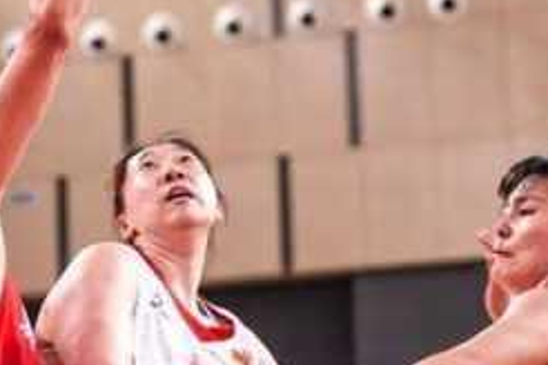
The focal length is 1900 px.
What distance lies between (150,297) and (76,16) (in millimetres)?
881

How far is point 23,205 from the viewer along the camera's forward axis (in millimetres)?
20578

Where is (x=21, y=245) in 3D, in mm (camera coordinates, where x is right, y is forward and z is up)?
(-2750, 20554, -687)

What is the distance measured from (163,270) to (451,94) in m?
15.5

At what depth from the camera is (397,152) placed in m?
19.5

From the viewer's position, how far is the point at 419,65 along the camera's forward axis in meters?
19.6

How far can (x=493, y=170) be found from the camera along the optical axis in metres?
19.2

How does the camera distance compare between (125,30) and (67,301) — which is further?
(125,30)

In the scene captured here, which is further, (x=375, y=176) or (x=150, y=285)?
(x=375, y=176)

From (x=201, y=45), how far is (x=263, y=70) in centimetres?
78

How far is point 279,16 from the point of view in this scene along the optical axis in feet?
66.2

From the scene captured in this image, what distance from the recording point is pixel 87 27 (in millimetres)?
20625

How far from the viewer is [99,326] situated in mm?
3703

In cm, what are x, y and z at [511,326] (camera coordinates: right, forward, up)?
(49, 396, -30)

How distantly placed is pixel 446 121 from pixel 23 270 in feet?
15.9

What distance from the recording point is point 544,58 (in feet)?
63.2

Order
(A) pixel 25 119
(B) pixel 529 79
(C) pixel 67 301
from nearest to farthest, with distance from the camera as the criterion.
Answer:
(A) pixel 25 119
(C) pixel 67 301
(B) pixel 529 79

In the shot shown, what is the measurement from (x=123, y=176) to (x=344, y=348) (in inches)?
619

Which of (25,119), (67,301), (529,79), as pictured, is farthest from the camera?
(529,79)

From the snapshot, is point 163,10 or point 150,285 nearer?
point 150,285

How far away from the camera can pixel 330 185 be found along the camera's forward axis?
19.7 meters

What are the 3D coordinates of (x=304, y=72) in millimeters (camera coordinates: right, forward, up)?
(310, 19903, 1145)

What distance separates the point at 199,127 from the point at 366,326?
278cm
